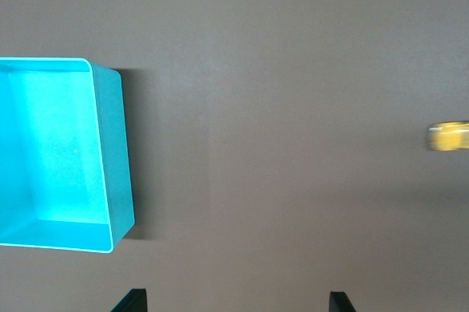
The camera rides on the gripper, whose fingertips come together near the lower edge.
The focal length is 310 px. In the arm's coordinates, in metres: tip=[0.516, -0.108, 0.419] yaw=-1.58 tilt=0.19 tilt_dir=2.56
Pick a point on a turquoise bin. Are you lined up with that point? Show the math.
Turquoise bin: pixel (111, 157)
Going straight down, the gripper lands at: (276, 169)
Gap right in the picture ≈ -0.276 m
Gap up in the picture ≈ 0.032 m
Picture right, in the arm's axes = (cos(yaw), sin(yaw)) = (cos(-1.58), sin(-1.58)) = (-0.009, -1.000)
Picture up, in the arm's axes = (-sin(yaw), cos(yaw)) = (1.000, -0.009)
Move = gap right × picture right + gap up × picture up = -0.276 × (-0.009, -1.000) + 0.032 × (1.000, -0.009) = (0.034, 0.276) m
Goal = tip + move = (0.516, -0.108) + (0.034, 0.276) = (0.550, 0.168) m
Length of the move = √(0.034² + 0.276²) = 0.278 m
Lined up (within 0.02 m)? 0.278 ≥ 0.02, so no
